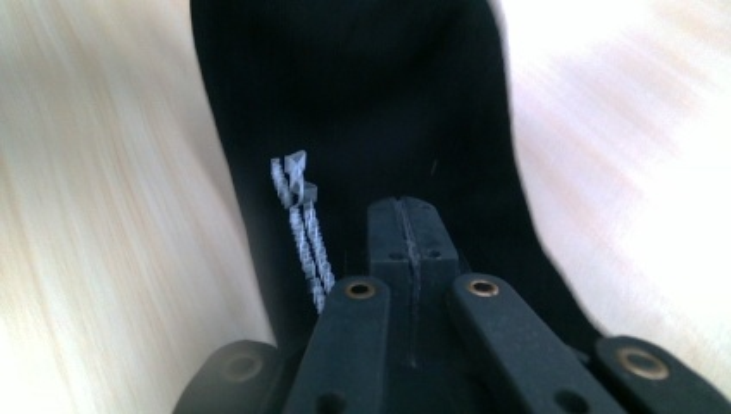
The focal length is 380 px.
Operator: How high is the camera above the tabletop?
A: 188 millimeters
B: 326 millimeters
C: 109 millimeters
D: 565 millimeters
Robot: C: 109 millimeters
